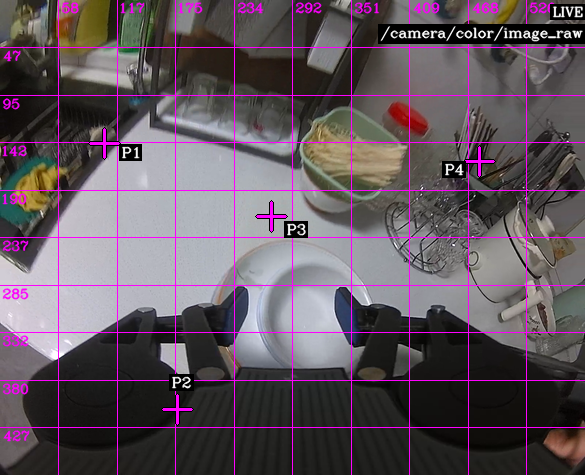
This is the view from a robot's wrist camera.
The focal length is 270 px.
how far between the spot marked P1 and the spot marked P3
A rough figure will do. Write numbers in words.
Thirty-three centimetres.
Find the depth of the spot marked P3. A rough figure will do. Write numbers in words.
Forty-two centimetres.
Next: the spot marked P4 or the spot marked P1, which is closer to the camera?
The spot marked P1.
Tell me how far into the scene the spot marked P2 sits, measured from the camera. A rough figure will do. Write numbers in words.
Five centimetres.
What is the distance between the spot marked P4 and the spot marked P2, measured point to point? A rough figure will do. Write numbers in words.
Sixty-nine centimetres.
